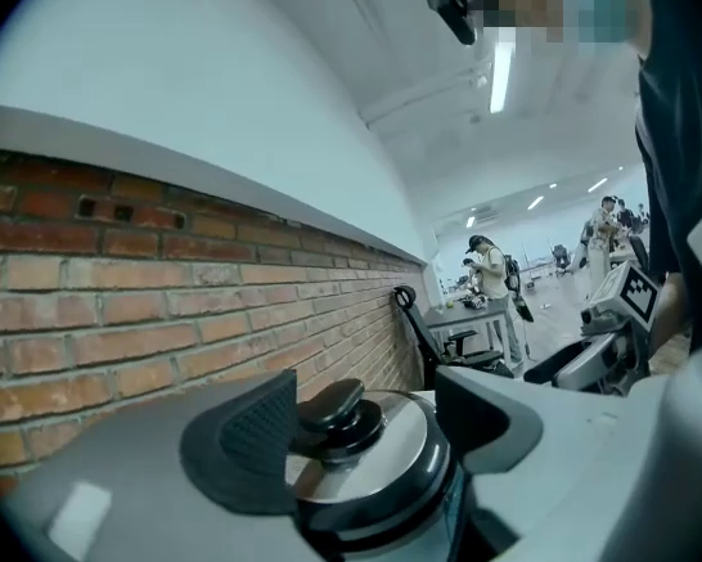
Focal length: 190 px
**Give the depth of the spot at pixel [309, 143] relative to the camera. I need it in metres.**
~0.60 metres

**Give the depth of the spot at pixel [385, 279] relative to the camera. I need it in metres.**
~1.32 metres

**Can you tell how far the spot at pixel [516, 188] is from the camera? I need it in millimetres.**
~2024 millimetres

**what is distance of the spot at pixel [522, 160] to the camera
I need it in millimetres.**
~1873 millimetres

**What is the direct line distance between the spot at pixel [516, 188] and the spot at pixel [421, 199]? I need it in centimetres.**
~144 centimetres

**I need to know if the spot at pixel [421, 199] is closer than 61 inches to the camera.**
no

